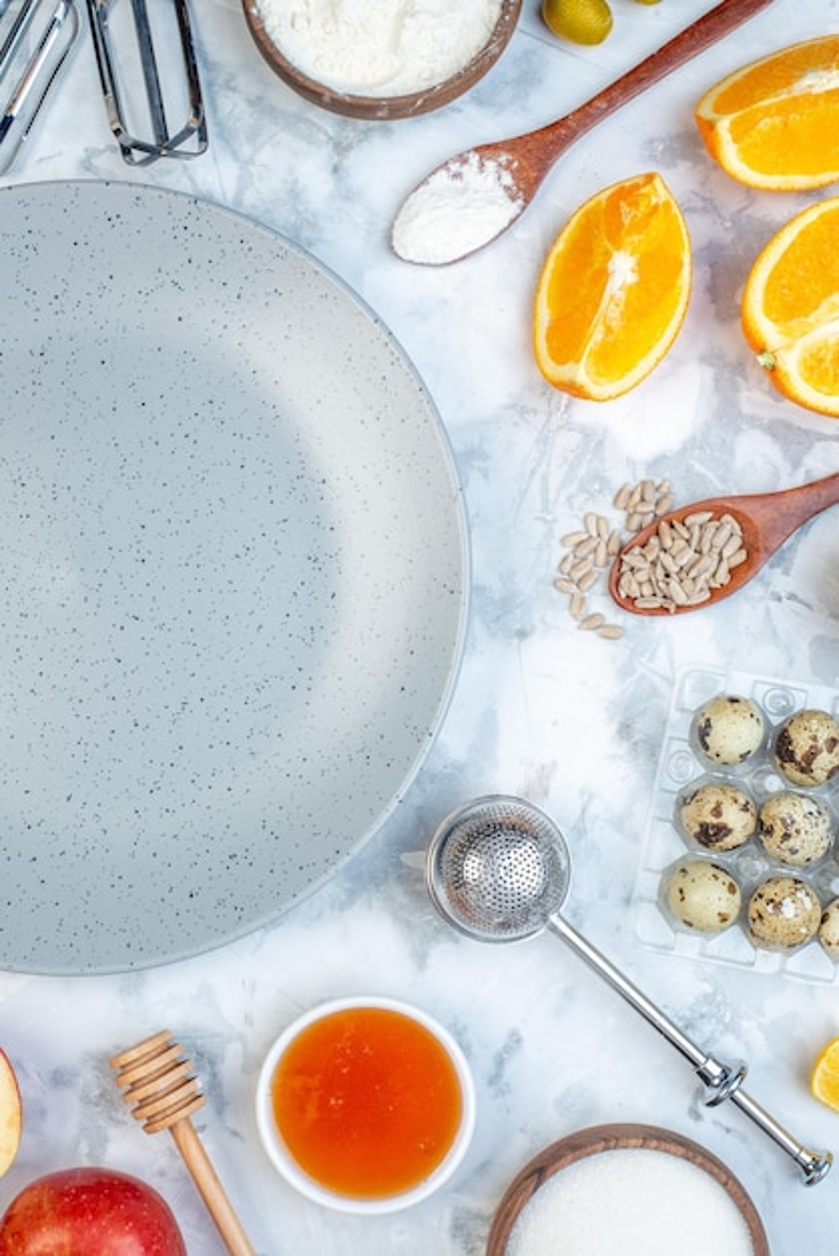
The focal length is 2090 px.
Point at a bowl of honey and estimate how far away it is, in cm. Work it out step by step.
Position in the image: (366, 1104)
Opposite edges: (261, 1068), (468, 1142)
Size in the image = √((468 - 261)² + (1142 - 1068)²) = 220 px
Real size ≈ 8.0 cm
Depth = focal length · real size / size in the image = 2090 · 8.0 / 220 = 76.0 cm
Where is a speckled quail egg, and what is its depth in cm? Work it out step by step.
Position in the image: (701, 895)
Opposite edges: (667, 871), (735, 919)
Size in the image = √((735 - 667)² + (919 - 871)²) = 83 px
Real size ≈ 3.0 cm
Depth = focal length · real size / size in the image = 2090 · 3.0 / 83 = 75.5 cm
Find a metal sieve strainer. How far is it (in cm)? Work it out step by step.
Position in the image: (526, 899)
Opposite edges: (446, 819), (823, 1176)
Size in the image = √((823 - 446)² + (1176 - 819)²) = 519 px
Real size ≈ 18.8 cm
Depth = focal length · real size / size in the image = 2090 · 18.8 / 519 = 75.7 cm
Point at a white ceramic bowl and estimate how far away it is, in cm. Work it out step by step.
Position in the image: (348, 1198)
Opposite edges: (257, 1124), (474, 1102)
Size in the image = √((474 - 257)² + (1124 - 1102)²) = 218 px
Real size ≈ 7.8 cm
Depth = focal length · real size / size in the image = 2090 · 7.8 / 218 = 74.8 cm
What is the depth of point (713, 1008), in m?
0.775
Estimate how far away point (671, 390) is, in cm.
78.3
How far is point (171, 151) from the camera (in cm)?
76.5
